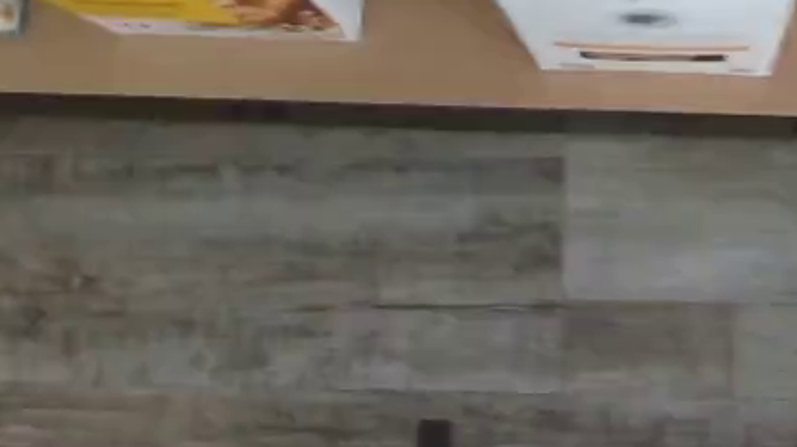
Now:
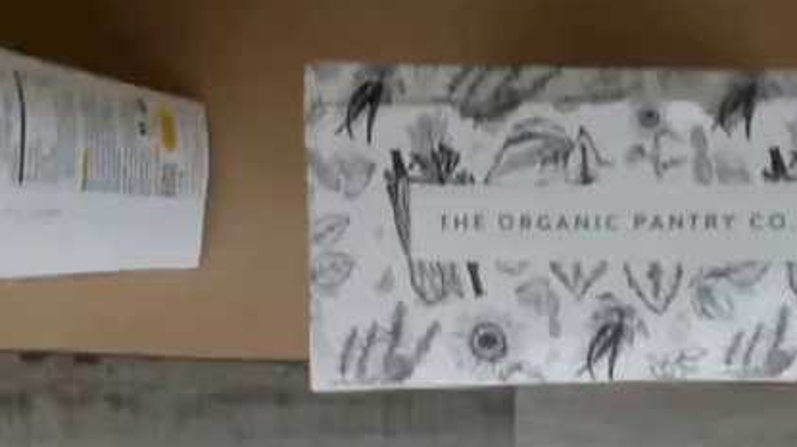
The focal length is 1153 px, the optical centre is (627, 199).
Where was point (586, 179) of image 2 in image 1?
out of view
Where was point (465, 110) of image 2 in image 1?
out of view
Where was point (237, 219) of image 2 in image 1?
[383, 10]
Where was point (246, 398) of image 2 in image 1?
[374, 167]
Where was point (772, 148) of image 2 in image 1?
out of view
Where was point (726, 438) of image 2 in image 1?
[715, 193]
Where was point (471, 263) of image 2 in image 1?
out of view
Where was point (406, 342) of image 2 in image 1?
out of view
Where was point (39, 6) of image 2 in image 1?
out of view
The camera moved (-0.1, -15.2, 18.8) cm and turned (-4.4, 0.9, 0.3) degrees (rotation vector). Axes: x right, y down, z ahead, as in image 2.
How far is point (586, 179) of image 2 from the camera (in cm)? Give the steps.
Same point in image 1: out of view, so can't triangulate
Estimated depth ~ 21.6 cm
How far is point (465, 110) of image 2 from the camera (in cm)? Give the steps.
Same point in image 1: out of view, so can't triangulate
Estimated depth ~ 22.0 cm
